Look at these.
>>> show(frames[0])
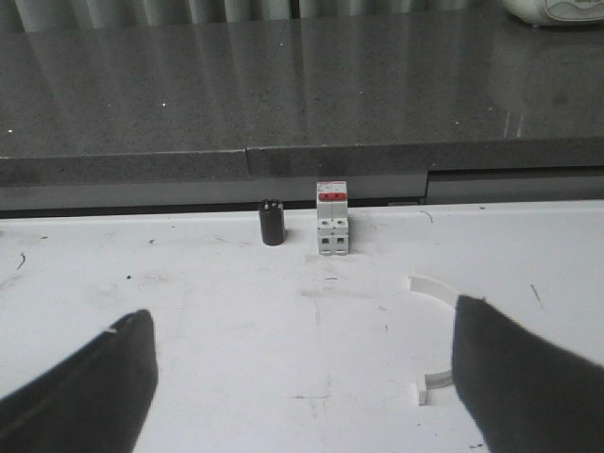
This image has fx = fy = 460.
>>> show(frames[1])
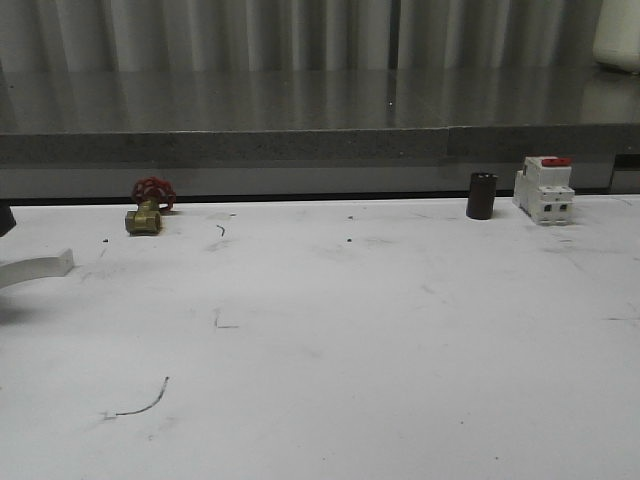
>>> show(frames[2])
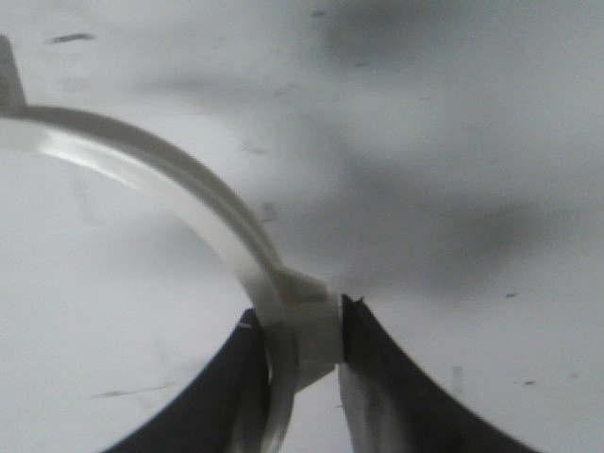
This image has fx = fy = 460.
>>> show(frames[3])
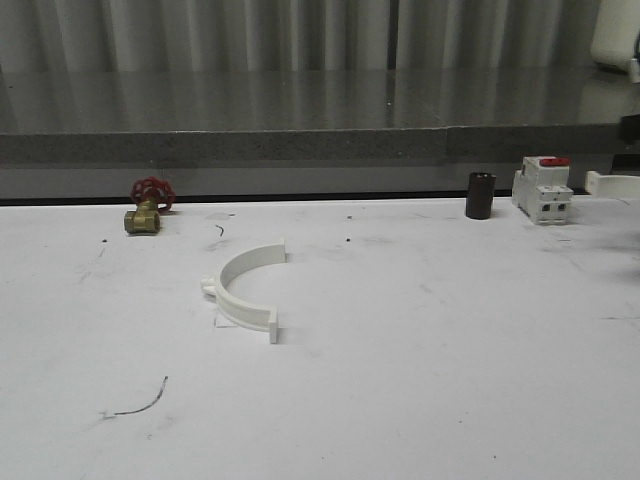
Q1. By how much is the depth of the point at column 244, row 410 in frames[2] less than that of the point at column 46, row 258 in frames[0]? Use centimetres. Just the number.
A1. 50

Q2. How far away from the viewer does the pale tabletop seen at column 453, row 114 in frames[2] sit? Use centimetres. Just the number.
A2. 18

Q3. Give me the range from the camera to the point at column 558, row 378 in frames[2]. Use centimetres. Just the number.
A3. 22

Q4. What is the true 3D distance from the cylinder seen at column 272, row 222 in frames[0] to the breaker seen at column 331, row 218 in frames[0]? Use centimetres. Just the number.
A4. 7

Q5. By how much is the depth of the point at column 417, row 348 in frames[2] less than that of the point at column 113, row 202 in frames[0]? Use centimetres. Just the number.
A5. 43

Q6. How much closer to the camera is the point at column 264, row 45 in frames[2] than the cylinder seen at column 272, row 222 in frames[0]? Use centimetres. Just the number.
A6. 38

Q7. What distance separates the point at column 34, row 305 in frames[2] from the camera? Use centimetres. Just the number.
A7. 19

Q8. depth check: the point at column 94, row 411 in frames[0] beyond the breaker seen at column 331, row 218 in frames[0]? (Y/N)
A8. N

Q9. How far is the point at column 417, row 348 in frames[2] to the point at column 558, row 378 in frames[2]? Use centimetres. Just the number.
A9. 7

